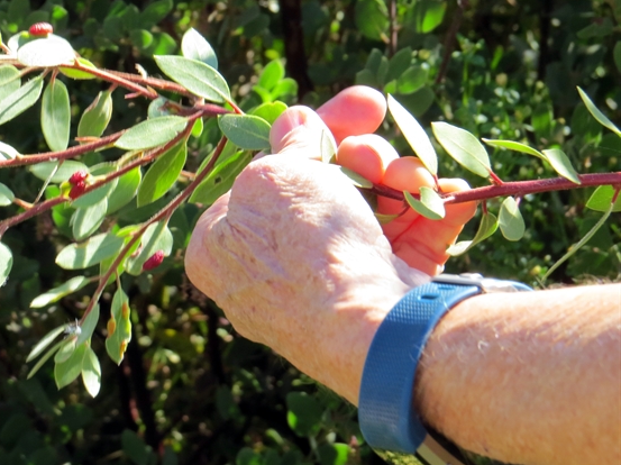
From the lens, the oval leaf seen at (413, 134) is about 19 inches away.
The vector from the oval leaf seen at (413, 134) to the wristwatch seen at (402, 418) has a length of 4 inches.
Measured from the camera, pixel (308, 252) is 19 inches away.
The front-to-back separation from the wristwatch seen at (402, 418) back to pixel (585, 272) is 9 inches.
